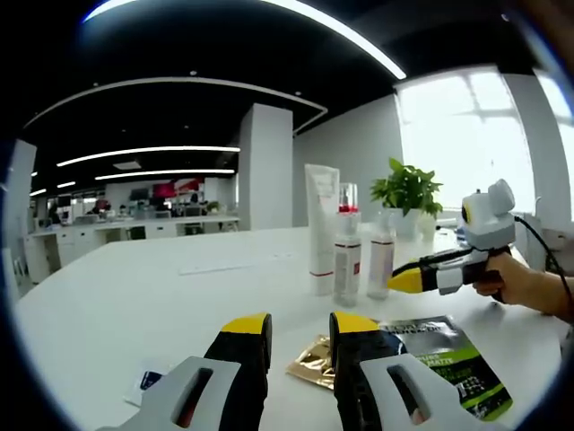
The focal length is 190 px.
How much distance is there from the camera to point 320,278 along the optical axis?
0.261 meters

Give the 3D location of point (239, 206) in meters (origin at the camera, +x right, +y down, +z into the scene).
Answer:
(-0.885, -0.303, 2.919)

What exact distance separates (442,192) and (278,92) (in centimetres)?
255.7

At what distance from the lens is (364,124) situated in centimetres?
241.3

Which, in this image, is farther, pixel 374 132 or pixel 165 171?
pixel 165 171

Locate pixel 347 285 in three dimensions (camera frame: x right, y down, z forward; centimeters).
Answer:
(6.5, 7.5, 22.5)

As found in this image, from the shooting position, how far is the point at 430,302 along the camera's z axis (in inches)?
7.81

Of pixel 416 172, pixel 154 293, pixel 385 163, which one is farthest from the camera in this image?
pixel 385 163

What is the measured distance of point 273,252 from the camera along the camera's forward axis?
504mm

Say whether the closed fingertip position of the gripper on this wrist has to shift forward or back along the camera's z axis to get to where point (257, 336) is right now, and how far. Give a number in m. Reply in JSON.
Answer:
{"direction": "back", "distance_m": 0.049}

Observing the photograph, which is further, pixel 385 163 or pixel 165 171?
pixel 165 171

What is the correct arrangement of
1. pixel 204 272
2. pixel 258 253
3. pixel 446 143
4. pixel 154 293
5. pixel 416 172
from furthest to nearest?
pixel 446 143, pixel 416 172, pixel 258 253, pixel 204 272, pixel 154 293

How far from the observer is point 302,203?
11.555 feet

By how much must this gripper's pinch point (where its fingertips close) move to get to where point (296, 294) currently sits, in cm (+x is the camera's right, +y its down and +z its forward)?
(0.4, 4.7, 13.8)

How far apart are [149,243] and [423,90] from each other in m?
3.048

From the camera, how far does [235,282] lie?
29.6cm

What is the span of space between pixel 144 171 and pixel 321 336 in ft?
17.355

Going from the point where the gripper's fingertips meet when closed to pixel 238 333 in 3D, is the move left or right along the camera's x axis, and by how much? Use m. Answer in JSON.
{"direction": "left", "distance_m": 0.025}

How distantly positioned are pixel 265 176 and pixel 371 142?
162.8 cm

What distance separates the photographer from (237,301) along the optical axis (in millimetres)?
232

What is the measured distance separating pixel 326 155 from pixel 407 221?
264.9cm

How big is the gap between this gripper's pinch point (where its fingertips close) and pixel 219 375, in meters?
0.081

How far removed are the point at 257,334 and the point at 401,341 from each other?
0.463ft

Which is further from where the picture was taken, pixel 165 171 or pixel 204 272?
pixel 165 171

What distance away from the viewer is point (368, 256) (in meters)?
0.459

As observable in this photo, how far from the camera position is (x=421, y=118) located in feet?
5.616

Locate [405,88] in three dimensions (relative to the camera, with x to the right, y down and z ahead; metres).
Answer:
(1.521, -1.898, 1.766)
